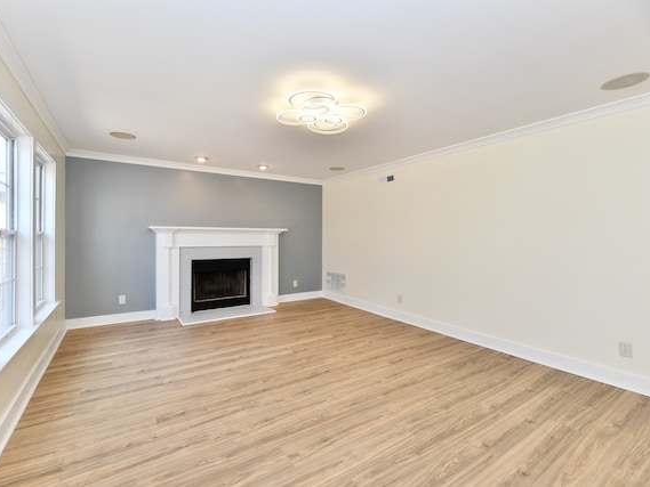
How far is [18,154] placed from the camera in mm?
2336

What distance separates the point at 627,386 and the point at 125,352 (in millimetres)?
4678

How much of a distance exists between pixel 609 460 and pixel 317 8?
2.97 m

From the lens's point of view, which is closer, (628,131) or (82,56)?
(82,56)

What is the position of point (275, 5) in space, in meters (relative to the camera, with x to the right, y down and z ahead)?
(-0.25, -1.18, 1.55)

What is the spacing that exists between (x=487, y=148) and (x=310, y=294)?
393cm

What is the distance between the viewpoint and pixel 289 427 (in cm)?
210

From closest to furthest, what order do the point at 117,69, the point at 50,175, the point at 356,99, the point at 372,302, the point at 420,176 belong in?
the point at 117,69 < the point at 356,99 < the point at 50,175 < the point at 420,176 < the point at 372,302

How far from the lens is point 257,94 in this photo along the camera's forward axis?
8.14 ft

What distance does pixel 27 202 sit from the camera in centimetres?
240

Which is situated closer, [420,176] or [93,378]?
[93,378]

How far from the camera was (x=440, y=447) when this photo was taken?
1944 millimetres

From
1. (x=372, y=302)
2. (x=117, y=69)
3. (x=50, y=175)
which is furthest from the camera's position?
(x=372, y=302)

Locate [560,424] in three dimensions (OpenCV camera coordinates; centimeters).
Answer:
(160, 124, 221)

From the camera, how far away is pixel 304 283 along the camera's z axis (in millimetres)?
6145

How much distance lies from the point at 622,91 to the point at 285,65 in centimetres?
261

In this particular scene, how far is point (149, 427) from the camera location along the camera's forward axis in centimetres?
205

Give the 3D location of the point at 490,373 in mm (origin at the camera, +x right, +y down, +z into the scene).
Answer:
(1530, 1209, 2986)

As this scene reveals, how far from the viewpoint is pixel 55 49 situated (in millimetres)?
1862

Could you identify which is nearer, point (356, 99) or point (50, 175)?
point (356, 99)

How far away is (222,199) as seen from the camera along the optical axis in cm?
519

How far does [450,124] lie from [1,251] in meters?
3.93

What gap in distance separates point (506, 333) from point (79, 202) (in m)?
5.49
